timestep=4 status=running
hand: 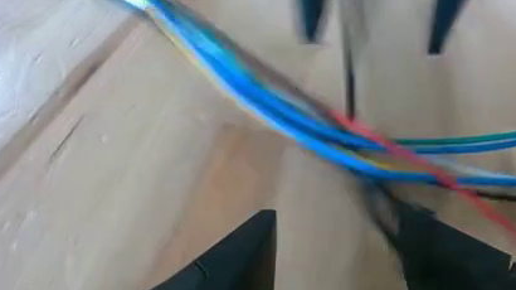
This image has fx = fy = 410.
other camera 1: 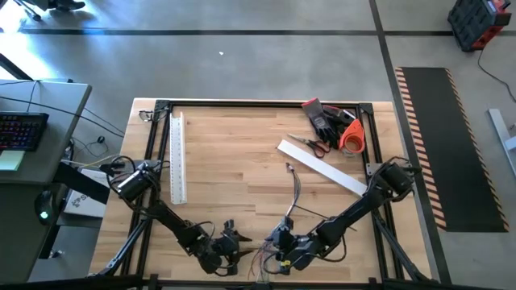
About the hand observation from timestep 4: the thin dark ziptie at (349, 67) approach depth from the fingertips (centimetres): 10.2
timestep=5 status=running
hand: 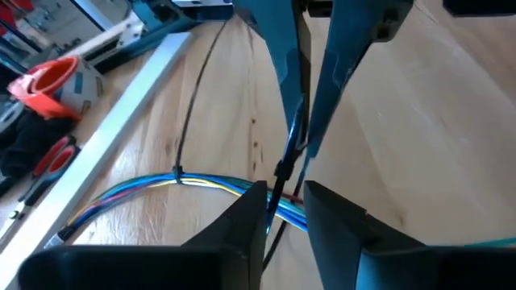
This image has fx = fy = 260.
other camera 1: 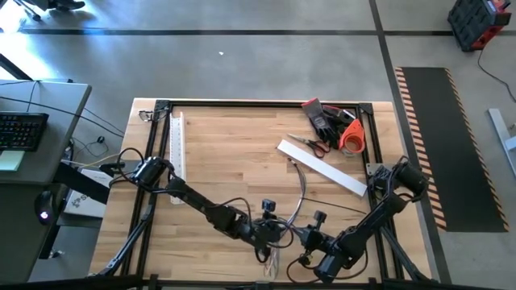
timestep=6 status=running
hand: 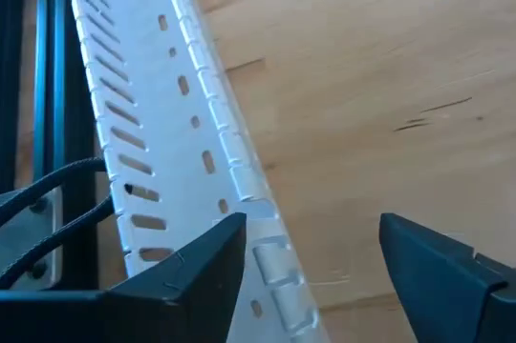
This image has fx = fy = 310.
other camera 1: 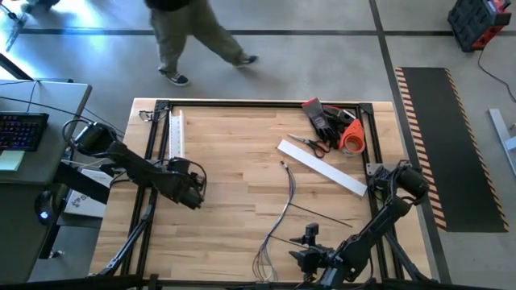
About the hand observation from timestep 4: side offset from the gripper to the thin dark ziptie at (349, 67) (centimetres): right: 1.4
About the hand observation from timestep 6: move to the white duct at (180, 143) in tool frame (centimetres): left: 6.5; up: 1.4; forward: 6.5
